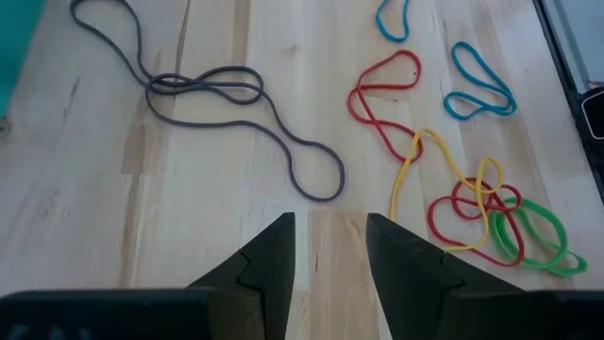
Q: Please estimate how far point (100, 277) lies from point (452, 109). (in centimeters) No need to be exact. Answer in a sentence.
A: The vector from point (100, 277) to point (452, 109) has a length of 27 cm.
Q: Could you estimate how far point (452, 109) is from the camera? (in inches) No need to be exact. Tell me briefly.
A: The distance between the lens and point (452, 109) is 10 in.
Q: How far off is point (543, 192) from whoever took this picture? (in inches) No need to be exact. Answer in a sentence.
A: Seen from the camera, point (543, 192) lies at a depth of 10 in.
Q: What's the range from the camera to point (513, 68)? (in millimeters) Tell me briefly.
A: The depth of point (513, 68) is 298 mm.
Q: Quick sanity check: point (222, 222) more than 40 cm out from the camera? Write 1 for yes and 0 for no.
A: 0
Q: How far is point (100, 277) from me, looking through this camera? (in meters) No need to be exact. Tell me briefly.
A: The z-distance from the camera to point (100, 277) is 0.15 m.
